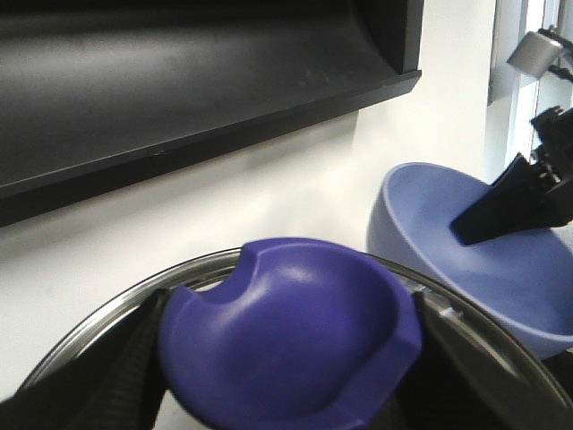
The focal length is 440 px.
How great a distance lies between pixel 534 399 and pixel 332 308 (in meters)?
0.050

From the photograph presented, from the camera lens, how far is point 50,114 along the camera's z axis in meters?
0.240

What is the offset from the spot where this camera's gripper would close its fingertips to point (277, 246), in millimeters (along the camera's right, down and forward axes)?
(-2, -19, 7)

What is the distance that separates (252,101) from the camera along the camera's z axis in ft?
1.080

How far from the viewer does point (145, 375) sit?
0.292ft

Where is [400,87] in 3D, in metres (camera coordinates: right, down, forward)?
(0.115, -0.112, 0.450)

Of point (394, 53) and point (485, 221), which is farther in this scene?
point (394, 53)

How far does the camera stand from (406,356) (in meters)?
0.090

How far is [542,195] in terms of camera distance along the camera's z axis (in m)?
0.331

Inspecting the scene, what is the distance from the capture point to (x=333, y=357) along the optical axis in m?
0.103

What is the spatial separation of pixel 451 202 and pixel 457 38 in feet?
1.220

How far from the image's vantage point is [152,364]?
93 millimetres

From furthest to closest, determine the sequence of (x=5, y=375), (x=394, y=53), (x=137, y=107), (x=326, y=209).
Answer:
(x=326, y=209) → (x=394, y=53) → (x=5, y=375) → (x=137, y=107)

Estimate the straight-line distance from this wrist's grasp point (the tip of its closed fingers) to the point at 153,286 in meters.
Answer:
0.078

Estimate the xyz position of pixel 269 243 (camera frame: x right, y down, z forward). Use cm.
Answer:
(-0.5, 1.3, 12.6)

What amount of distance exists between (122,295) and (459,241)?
30.9cm

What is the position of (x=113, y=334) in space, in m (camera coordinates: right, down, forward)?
(-0.033, 0.026, 0.085)

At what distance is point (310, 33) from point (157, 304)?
34.5cm

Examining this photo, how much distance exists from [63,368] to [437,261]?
1.139 ft

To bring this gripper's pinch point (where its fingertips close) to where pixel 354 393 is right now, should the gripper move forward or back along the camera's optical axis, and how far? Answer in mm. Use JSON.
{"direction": "back", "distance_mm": 31}

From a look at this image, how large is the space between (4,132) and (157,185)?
0.132 metres

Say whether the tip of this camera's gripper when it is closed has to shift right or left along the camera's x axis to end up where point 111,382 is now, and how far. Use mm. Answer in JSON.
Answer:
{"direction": "left", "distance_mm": 28}

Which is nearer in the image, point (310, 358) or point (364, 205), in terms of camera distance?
point (310, 358)

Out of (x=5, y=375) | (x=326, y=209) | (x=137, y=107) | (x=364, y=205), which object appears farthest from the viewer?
(x=364, y=205)

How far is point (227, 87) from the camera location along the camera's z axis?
321 millimetres

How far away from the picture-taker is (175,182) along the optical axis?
1.183 ft

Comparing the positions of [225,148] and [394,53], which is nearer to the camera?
[225,148]
